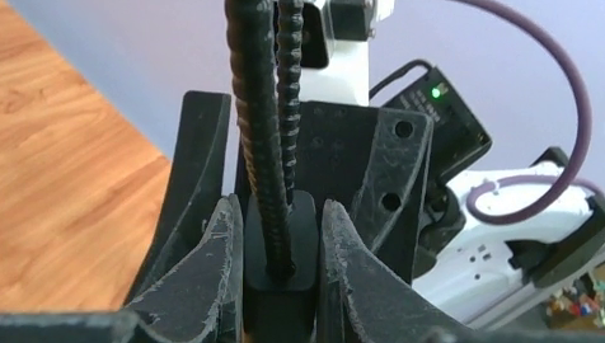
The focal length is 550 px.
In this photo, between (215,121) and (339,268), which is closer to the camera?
(339,268)

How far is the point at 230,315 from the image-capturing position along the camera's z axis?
0.321ft

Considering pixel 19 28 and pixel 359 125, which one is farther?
pixel 19 28

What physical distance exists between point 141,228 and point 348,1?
0.530 m

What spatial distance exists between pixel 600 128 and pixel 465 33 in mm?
231

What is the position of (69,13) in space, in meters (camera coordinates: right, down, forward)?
(-0.375, -0.254, 0.861)

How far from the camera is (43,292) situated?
1.777 ft

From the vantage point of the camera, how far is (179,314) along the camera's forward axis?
0.251 ft

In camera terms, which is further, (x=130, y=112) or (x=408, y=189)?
(x=130, y=112)

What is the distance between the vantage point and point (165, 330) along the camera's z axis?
7.0 centimetres

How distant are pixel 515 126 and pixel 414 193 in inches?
24.14

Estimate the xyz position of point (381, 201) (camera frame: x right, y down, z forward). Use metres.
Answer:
(0.032, 0.012, 0.224)

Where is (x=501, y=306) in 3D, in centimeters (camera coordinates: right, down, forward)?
(31.0, 21.0, 87.1)

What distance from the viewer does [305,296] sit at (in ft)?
0.392

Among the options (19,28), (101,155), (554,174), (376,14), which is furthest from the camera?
(19,28)

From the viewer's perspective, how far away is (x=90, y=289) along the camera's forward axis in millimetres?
586

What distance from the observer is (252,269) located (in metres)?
0.121

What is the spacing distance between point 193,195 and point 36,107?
56.9cm

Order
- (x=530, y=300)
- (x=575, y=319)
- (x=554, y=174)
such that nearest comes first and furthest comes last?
(x=554, y=174), (x=530, y=300), (x=575, y=319)

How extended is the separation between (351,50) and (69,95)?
62.6 cm

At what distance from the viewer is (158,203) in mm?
759

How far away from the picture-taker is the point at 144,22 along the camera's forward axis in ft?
2.766
